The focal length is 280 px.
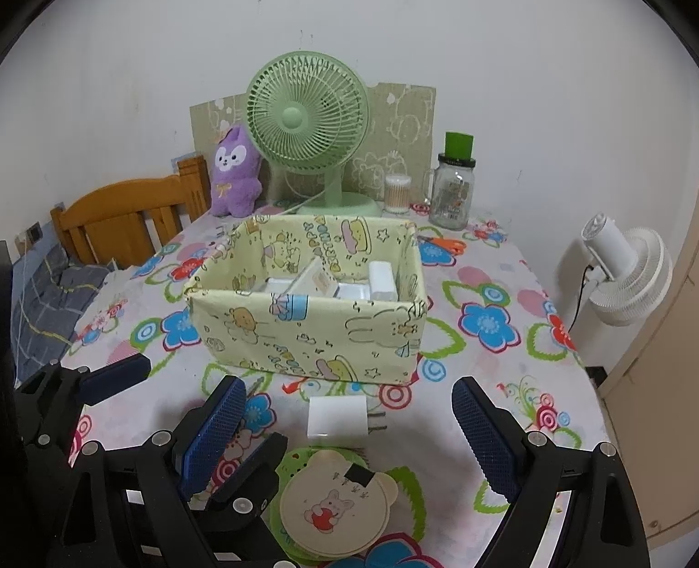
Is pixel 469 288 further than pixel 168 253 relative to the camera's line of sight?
No

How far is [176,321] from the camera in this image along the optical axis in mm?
316

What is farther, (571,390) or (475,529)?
(571,390)

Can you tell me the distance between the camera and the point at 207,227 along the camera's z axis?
55.5 cm

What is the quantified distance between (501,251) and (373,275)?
0.295 metres

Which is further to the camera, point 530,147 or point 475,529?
point 530,147

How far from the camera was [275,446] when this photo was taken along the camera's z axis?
102 mm

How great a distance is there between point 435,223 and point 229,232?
15.98 inches

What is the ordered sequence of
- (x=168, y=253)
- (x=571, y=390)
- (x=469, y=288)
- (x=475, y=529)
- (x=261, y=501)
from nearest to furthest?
(x=261, y=501), (x=475, y=529), (x=571, y=390), (x=469, y=288), (x=168, y=253)

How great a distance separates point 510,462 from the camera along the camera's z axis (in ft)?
0.192

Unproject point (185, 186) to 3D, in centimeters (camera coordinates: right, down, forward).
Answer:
(-42.8, -26.3, 62.2)

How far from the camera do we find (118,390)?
0.384ft

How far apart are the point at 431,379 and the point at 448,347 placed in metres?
0.048

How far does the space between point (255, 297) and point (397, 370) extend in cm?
12.8

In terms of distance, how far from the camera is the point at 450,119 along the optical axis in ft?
1.691

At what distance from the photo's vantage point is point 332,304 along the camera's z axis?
189mm

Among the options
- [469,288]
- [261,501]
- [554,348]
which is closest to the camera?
[261,501]

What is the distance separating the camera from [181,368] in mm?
256

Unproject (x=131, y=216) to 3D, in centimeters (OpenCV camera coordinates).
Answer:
(-70.7, -23.6, 69.6)

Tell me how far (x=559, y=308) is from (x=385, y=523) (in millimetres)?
920

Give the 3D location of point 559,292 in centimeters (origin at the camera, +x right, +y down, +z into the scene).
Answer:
(66.7, 1.3, 71.3)

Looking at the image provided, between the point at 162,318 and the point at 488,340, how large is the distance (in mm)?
411

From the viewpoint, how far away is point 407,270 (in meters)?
0.246
